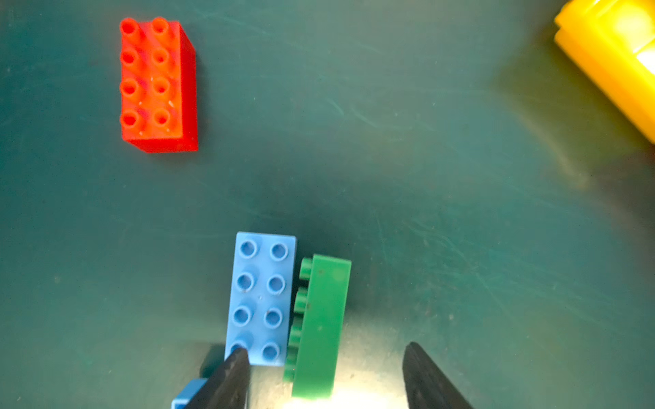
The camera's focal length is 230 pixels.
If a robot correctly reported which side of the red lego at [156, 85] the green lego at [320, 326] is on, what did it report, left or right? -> Right
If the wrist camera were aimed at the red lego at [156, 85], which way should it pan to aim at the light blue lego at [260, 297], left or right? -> Right
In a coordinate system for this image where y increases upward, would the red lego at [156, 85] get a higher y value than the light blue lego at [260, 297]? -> Yes
